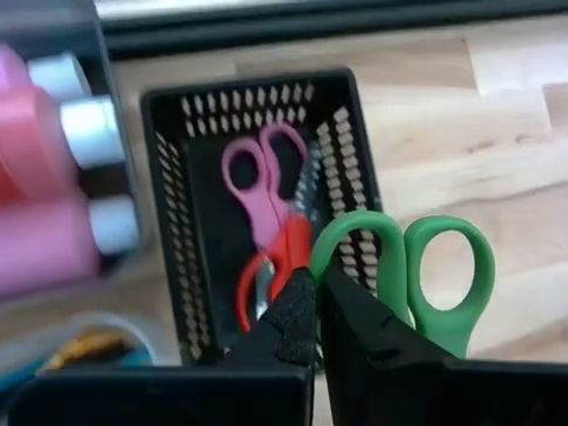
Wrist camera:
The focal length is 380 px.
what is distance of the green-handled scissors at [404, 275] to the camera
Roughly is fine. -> 0.12 m
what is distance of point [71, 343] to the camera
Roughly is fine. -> 0.21 m
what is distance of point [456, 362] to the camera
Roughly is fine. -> 0.04 m
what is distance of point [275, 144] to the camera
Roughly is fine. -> 0.25 m
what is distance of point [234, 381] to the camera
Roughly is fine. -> 0.03 m
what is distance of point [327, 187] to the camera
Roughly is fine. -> 0.24 m
